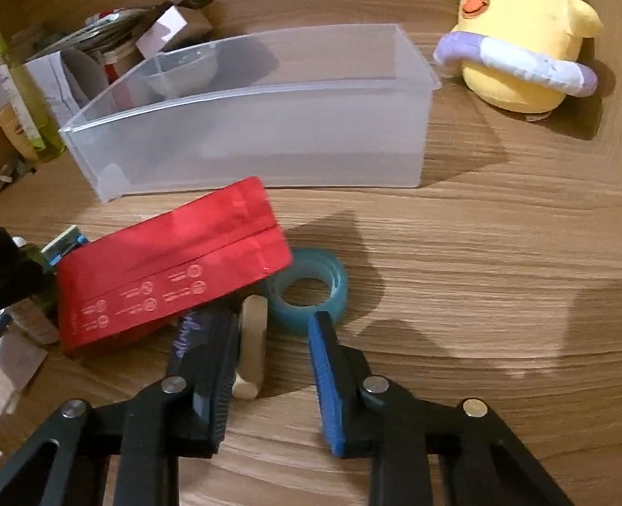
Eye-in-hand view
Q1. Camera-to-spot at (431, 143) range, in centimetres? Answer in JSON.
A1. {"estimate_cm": 24.0}

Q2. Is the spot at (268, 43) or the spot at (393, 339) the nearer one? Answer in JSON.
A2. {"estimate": "spot at (393, 339)"}

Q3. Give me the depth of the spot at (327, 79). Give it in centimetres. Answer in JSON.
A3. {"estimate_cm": 29.6}

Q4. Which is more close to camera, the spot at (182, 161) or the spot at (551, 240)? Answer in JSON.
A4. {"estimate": "spot at (551, 240)"}

